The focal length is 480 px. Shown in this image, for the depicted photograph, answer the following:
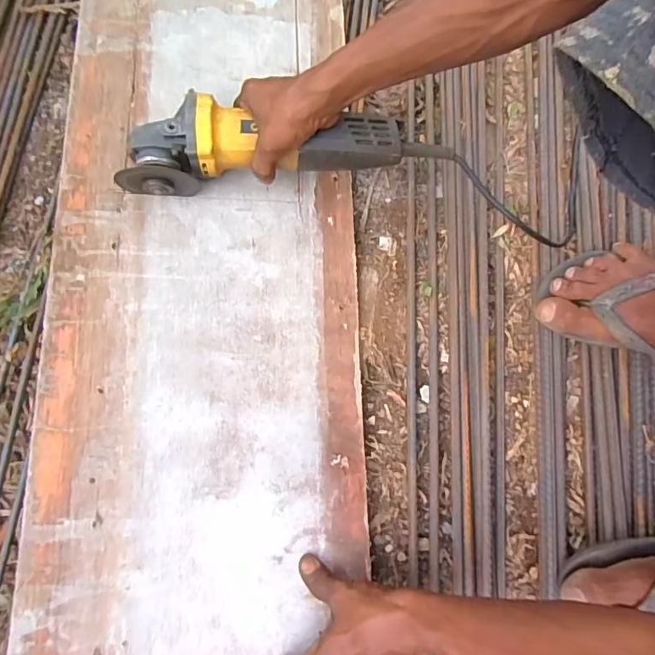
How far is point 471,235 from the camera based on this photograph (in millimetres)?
548

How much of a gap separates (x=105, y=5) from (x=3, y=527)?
56.3cm

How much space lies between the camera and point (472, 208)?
55.9 centimetres

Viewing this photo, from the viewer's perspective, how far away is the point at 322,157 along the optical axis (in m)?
0.472

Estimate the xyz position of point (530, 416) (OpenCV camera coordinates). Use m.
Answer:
(0.214, 0.093, 0.506)

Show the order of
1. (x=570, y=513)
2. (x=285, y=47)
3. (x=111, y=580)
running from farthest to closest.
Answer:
1. (x=285, y=47)
2. (x=570, y=513)
3. (x=111, y=580)

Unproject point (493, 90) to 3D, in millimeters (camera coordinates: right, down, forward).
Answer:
(210, -301, 590)

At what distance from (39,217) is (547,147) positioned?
22.93 inches

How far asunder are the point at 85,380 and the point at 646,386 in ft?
1.804

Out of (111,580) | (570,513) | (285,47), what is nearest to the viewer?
(111,580)

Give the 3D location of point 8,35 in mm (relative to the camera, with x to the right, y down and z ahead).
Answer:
(-369, -338, 543)

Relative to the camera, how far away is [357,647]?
38.5 cm

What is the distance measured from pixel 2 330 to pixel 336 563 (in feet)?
1.343

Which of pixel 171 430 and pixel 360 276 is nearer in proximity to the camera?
pixel 171 430

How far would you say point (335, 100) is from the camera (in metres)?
0.410

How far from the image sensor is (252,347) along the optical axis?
0.486 metres

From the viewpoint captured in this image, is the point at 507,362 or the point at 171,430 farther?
the point at 507,362

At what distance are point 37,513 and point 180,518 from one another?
11.8 cm

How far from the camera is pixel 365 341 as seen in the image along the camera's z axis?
52.0cm

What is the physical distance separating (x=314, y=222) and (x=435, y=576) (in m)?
0.383

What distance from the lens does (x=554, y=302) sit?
485 millimetres

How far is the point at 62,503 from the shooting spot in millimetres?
424
